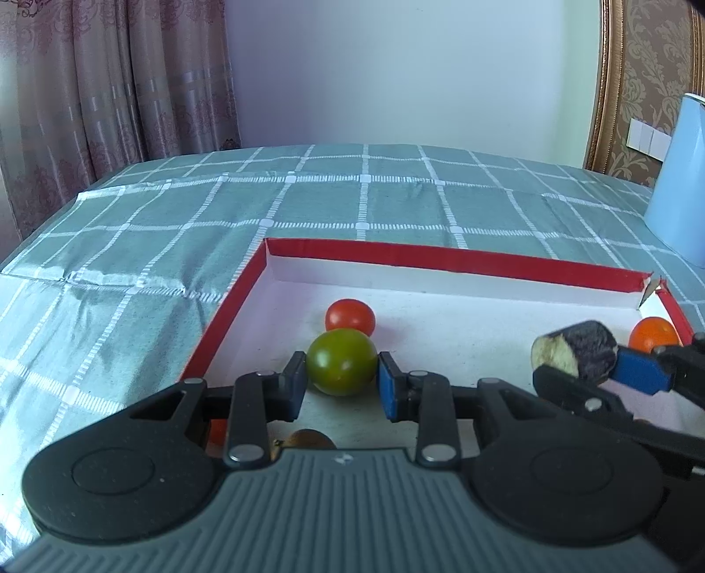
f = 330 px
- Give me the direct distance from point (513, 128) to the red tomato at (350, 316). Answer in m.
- 0.977 m
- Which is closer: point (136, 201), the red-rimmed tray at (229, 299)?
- The red-rimmed tray at (229, 299)
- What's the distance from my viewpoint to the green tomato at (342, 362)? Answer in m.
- 0.138 m
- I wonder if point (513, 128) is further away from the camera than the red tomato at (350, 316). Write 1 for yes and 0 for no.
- 1
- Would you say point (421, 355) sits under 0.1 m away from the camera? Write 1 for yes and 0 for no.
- 0
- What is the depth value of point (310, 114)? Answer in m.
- 1.037 m
